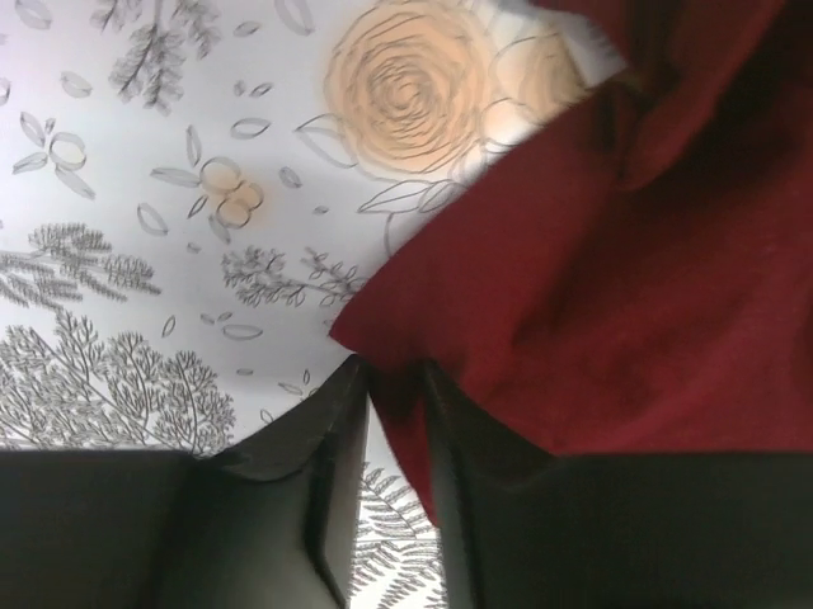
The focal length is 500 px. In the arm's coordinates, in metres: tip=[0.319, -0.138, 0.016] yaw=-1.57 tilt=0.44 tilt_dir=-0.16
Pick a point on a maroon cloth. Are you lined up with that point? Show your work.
Maroon cloth: at (614, 294)
Going straight down, the gripper lands at: (391, 367)
Offset right in the image ~ 0.062 m
Offset up in the image ~ 0.025 m
Image right, in the arm's axes = (cos(yaw), sin(yaw)) = (cos(-1.57), sin(-1.57)) = (0.001, -1.000)
Image up, in the arm's axes = (-sin(yaw), cos(yaw)) = (1.000, 0.001)
Move = offset right * image right + offset up * image up = 0.062 * (0.001, -1.000) + 0.025 * (1.000, 0.001) = (0.025, -0.062) m
New position = tip + move = (0.319, -0.138) + (0.025, -0.062) = (0.344, -0.200) m
Distance to move = sqrt(0.025**2 + (-0.062)**2) = 0.067 m
Lined up (within 0.02 m)? 0.067 >= 0.02, so no
